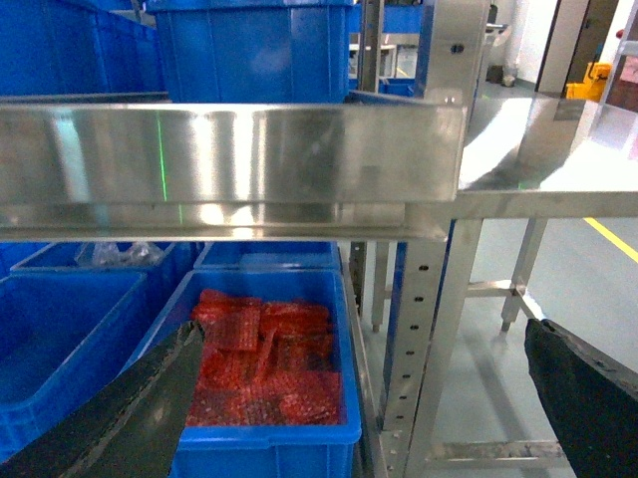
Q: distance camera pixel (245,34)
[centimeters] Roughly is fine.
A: About 67 centimeters
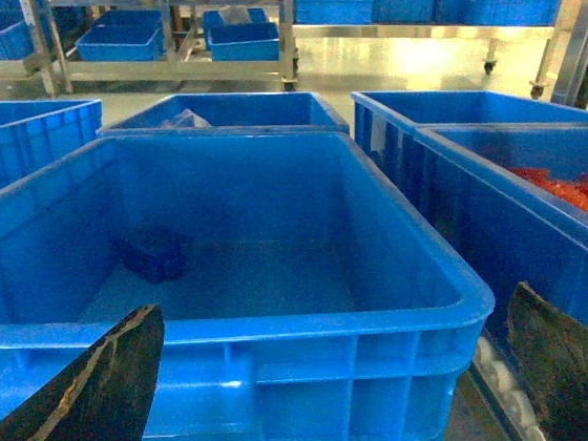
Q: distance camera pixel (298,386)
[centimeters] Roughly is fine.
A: About 19 centimeters
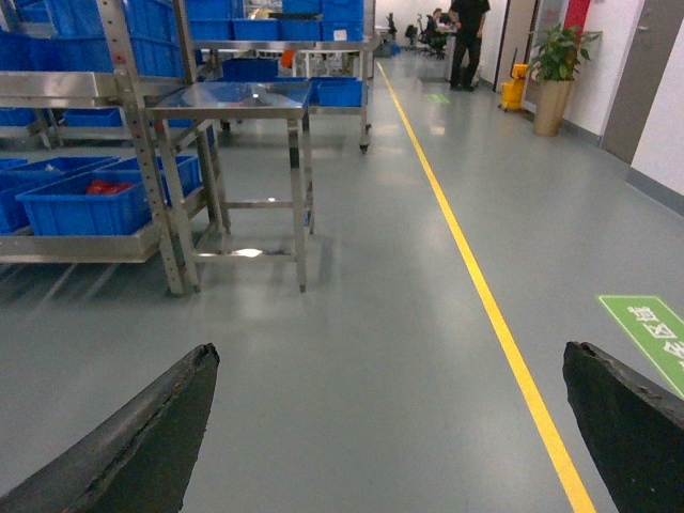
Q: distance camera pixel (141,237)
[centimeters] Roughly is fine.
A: About 157 centimeters
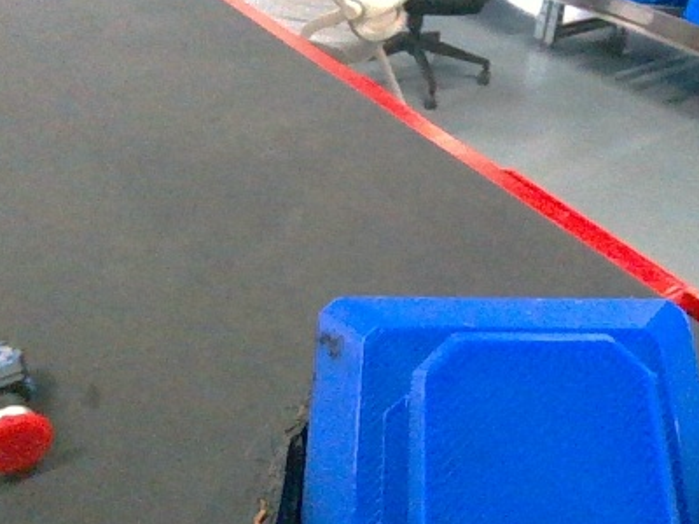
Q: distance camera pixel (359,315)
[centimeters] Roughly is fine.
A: About 9 centimeters
